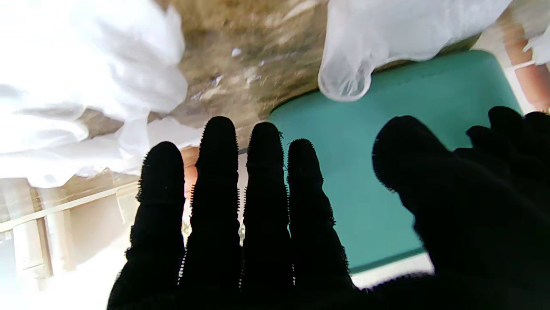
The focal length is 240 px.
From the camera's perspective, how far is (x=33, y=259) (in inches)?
23.66

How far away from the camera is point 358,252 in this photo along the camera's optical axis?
0.616 ft

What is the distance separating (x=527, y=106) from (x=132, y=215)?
0.942m

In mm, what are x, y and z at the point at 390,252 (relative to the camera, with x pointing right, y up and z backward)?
(98, -78, -185)

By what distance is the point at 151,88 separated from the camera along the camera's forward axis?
8.5cm

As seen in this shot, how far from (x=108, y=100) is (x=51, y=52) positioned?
0.079 feet

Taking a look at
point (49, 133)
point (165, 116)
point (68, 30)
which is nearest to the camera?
point (68, 30)

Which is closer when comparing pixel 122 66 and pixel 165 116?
pixel 122 66

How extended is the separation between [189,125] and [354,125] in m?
0.142

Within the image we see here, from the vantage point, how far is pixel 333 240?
0.299ft

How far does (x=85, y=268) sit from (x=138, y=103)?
69.5 cm

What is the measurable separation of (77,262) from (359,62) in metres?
0.762

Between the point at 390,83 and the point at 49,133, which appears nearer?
the point at 49,133

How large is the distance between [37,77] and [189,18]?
0.167 ft

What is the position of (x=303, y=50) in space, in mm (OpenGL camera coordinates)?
(20, 57, -129)

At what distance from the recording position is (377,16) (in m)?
0.109

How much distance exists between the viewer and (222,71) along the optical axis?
0.127 m

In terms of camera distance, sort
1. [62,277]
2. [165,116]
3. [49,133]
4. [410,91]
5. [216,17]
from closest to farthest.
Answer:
[216,17]
[49,133]
[165,116]
[410,91]
[62,277]

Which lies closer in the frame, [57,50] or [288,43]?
[57,50]

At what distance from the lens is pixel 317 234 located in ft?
0.297

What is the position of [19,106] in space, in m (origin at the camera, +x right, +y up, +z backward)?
(-0.090, 0.017, -0.083)

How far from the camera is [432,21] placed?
12.2 cm

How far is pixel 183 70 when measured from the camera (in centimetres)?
11.3
